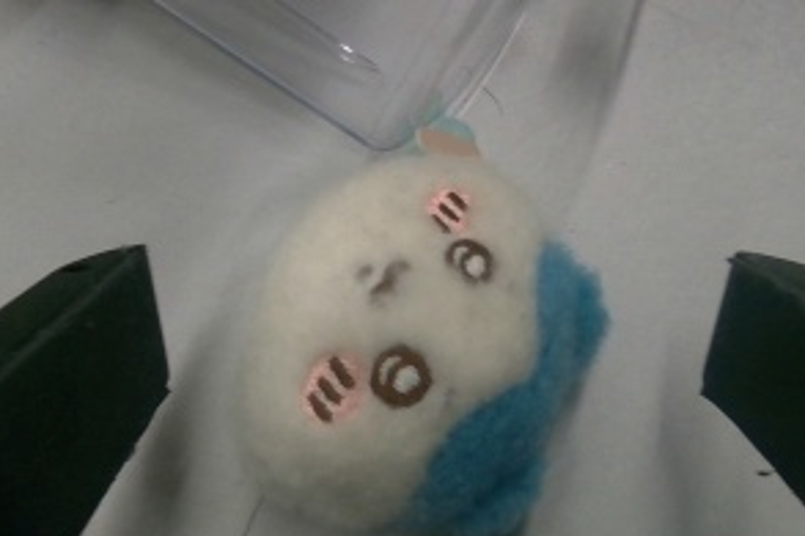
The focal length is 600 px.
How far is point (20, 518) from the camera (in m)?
0.060
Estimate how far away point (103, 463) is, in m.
0.073
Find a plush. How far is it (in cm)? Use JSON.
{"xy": [427, 333], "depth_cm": 8.2}
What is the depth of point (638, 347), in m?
0.122
